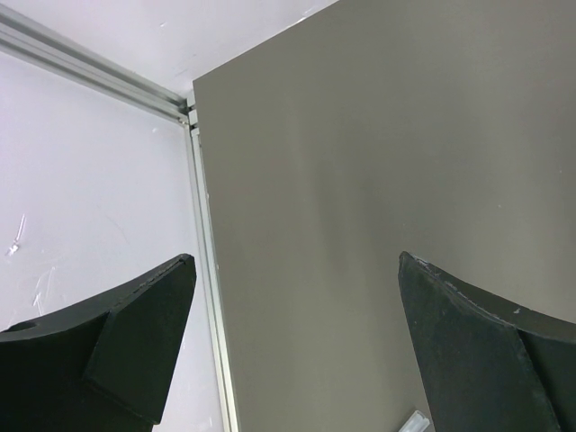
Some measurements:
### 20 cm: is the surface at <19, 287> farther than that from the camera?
yep

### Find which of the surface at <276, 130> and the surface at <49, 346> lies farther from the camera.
surface at <276, 130>

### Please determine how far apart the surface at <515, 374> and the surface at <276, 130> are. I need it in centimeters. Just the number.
38.9

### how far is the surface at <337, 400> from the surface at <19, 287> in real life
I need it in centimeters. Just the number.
32.4

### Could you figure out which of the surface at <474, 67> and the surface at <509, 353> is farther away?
surface at <474, 67>

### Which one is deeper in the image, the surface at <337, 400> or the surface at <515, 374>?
surface at <337, 400>

